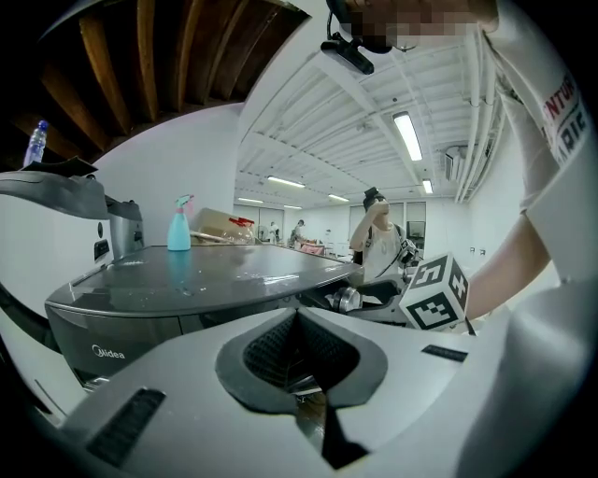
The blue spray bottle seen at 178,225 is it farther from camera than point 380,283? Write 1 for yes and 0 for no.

1

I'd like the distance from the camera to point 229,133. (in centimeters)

138.3

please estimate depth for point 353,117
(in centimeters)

161.4

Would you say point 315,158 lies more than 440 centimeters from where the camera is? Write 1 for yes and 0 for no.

0

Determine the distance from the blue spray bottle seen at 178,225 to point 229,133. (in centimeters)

165.3

